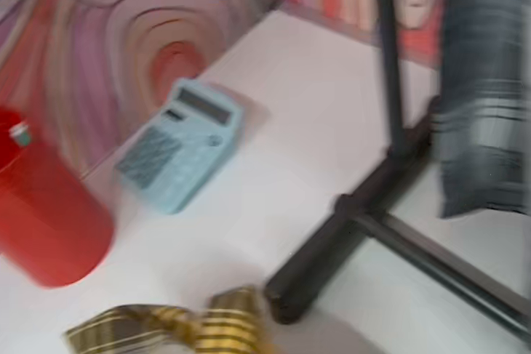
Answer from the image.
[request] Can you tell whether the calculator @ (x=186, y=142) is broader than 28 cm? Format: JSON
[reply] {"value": false}
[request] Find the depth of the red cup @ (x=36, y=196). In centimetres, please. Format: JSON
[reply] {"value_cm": 45.4}
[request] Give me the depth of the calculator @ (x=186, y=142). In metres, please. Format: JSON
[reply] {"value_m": 0.589}
